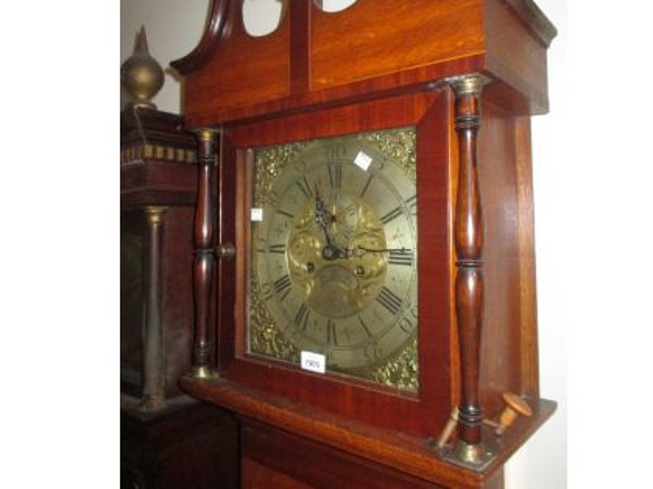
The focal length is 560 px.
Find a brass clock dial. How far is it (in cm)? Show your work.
Position in the image: (338, 256)
Endpoints: (329, 140), (345, 371)
Span in pixels = √((345 − 329)² + (371 − 140)²) = 232 px
Physical span ≈ 28.6 cm
Depth = focal length × physical span ÷ span in pixels = 560 × 28.6 ÷ 232 = 69.0 cm
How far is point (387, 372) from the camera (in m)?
0.64
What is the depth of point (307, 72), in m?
0.69
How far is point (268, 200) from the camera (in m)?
0.78
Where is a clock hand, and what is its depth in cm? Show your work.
Position in the image: (374, 251)
Endpoints: (345, 251), (410, 251)
Span in pixels = 410 − 345 = 65 px
Physical span ≈ 7.8 cm
Depth = focal length × physical span ÷ span in pixels = 560 × 7.8 ÷ 65 = 67.2 cm
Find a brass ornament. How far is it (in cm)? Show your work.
Position in the image: (142, 73)
Endpoints: (142, 27), (142, 106)
Span in pixels = 106 − 27 = 79 px
Physical span ≈ 14.0 cm
Depth = focal length × physical span ÷ span in pixels = 560 × 14.0 ÷ 79 = 99.2 cm
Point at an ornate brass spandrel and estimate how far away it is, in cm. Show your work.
Position in the image: (267, 329)
Endpoints: (251, 276), (282, 360)
Span in pixels = √((282 − 251)² + (360 − 276)²) = 90 px
Physical span ≈ 12.3 cm
Depth = focal length × physical span ÷ span in pixels = 560 × 12.3 ÷ 90 = 76.5 cm
